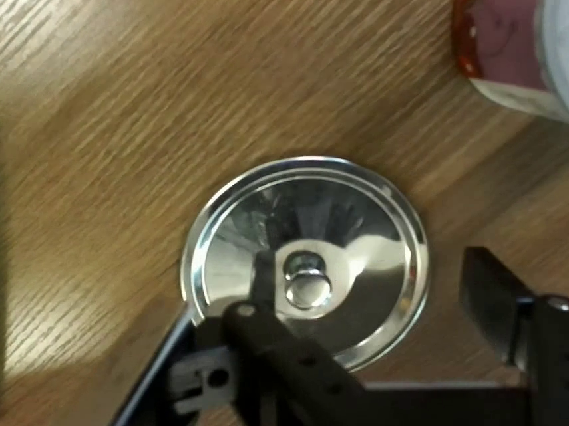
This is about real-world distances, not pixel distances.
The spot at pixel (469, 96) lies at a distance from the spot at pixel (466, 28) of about three centimetres.
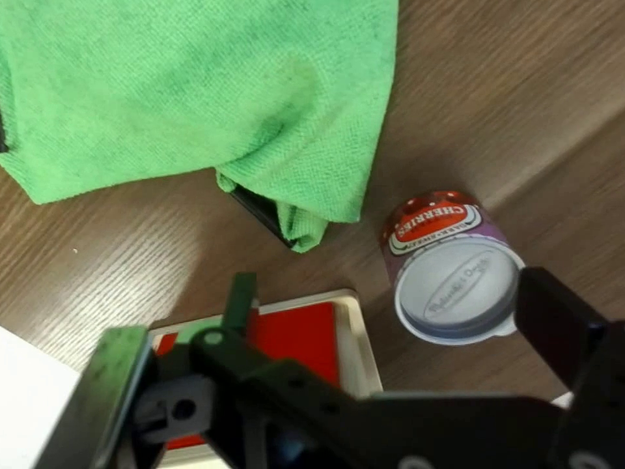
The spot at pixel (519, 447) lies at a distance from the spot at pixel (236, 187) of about twenty centimetres.
